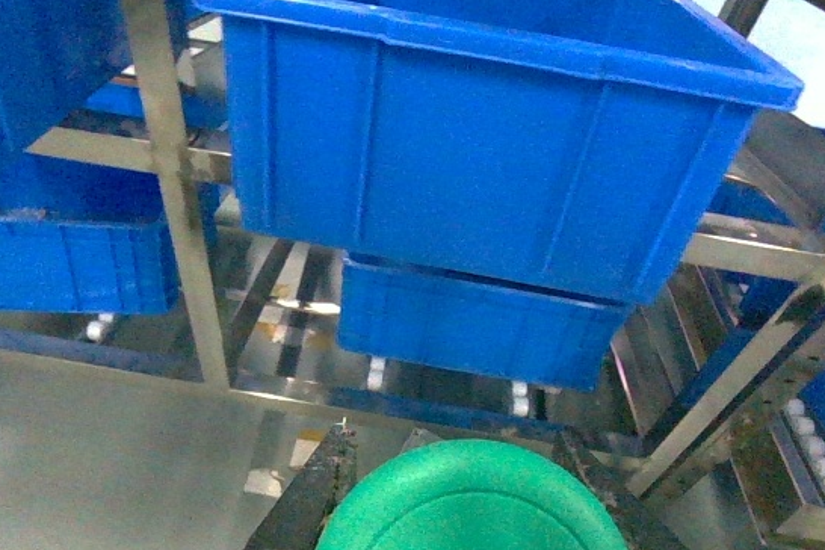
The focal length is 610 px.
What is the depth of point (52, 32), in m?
0.514
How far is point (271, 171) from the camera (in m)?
0.408
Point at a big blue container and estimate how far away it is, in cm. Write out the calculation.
Pixel: (434, 318)
Endpoints: (342, 300), (607, 349)
Size in the image = √((607 - 342)² + (349 - 300)²) = 269 px
Physical size ≈ 39.7 cm
Depth = focal length × physical size / size in the image = 610 × 39.7 / 269 = 90.0 cm
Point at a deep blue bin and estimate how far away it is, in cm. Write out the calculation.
Pixel: (508, 108)
Endpoints: (227, 55), (735, 149)
Size in the image = √((735 - 227)² + (149 - 55)²) = 517 px
Physical size ≈ 31.2 cm
Depth = focal length × physical size / size in the image = 610 × 31.2 / 517 = 36.8 cm
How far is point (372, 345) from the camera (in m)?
0.940
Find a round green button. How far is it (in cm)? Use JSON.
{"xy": [470, 549], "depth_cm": 6.7}
